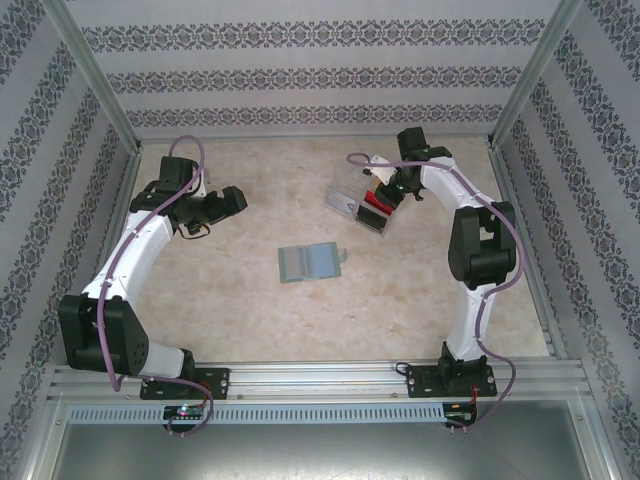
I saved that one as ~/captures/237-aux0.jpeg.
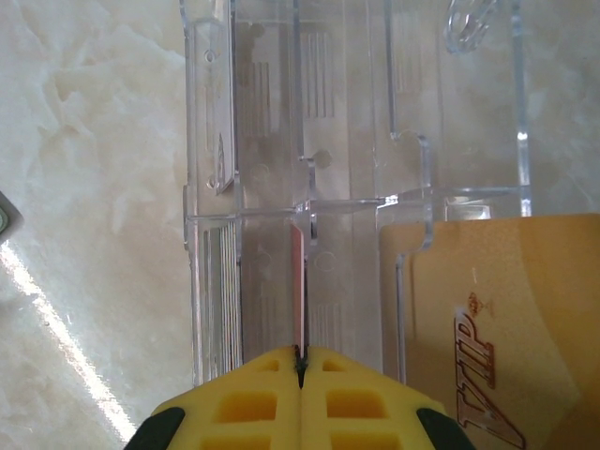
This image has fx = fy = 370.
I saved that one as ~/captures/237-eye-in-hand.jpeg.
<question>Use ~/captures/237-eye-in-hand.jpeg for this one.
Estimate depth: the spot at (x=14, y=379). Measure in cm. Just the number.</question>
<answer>17.4</answer>
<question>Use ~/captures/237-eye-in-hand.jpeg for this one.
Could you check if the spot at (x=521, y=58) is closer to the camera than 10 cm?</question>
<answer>No.</answer>
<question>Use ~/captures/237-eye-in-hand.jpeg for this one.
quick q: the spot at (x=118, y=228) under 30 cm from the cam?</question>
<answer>Yes.</answer>
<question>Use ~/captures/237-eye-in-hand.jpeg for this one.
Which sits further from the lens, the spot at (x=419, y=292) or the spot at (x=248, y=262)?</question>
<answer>spot at (x=248, y=262)</answer>
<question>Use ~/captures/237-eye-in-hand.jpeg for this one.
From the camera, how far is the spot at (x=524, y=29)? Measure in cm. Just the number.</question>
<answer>18.0</answer>
